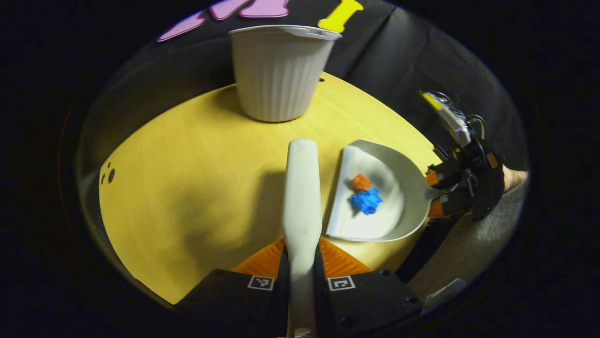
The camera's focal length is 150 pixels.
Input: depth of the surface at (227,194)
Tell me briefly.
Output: Maybe 20.5 cm.
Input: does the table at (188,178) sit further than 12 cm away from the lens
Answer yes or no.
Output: Yes.
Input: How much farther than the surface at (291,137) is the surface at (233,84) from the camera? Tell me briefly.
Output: 9.4 cm.
